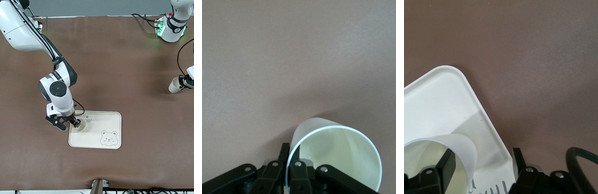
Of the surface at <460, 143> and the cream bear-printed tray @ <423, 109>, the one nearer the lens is the surface at <460, 143>.
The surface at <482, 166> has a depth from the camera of 21.1 cm.
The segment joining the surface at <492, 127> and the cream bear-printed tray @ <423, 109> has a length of 10.3 cm.
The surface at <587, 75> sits 21.1 cm from the camera.
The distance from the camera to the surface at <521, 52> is 21.8 cm.
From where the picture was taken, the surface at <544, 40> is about 21.6 cm away.
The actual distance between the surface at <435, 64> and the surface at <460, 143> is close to 12.3 cm.
